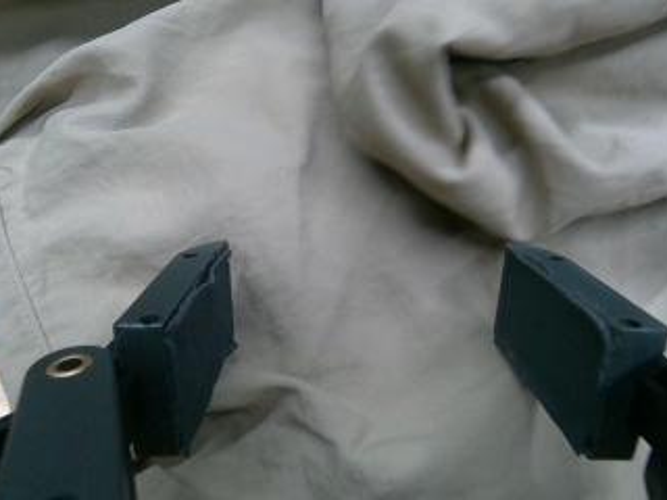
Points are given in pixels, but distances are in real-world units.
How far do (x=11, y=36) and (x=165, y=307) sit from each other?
155 mm

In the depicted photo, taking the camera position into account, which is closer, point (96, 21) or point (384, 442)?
point (384, 442)

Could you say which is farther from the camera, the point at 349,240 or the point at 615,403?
the point at 349,240

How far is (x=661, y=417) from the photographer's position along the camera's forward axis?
0.065 metres

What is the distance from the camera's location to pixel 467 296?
11.7 cm

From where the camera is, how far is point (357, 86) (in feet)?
0.431

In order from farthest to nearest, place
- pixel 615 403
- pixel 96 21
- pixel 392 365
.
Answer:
pixel 96 21, pixel 392 365, pixel 615 403

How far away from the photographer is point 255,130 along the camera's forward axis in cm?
13.3

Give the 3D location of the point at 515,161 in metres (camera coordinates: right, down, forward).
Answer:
(0.047, -0.023, 0.118)

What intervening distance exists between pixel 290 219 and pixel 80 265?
0.054 meters

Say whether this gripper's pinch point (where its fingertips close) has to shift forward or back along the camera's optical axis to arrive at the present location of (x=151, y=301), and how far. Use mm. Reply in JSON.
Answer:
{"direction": "back", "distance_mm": 38}

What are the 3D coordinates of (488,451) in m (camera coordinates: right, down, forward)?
(0.033, 0.042, 0.096)

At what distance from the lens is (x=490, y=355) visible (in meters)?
0.108

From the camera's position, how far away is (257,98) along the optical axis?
140 mm

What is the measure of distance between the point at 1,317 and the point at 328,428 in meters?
0.081

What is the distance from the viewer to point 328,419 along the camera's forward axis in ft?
0.320

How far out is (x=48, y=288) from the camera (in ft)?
0.354

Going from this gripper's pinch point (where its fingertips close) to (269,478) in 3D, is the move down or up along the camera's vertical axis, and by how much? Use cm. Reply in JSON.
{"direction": "down", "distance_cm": 4.2}

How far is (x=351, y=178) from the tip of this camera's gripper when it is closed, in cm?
3.5

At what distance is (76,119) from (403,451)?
0.129 m

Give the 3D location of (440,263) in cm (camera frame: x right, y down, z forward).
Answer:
(2.9, 0.4, 12.3)

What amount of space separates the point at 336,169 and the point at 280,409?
0.070 metres

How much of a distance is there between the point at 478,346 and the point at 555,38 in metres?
0.090

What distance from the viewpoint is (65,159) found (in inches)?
4.95

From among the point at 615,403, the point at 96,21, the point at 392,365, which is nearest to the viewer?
the point at 615,403

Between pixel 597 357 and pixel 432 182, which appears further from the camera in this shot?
pixel 432 182

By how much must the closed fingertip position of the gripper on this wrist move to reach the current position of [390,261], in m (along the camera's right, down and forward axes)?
(0.008, -0.003, 0.010)
